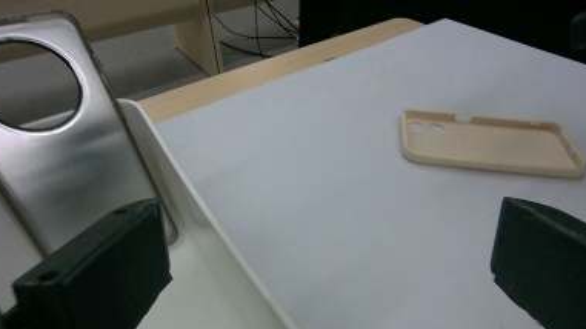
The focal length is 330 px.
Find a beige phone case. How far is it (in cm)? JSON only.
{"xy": [488, 143], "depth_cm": 34.2}
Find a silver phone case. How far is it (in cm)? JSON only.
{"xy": [69, 168], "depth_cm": 20.9}
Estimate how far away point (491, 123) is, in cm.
36.5
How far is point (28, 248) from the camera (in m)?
0.20
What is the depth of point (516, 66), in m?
0.46
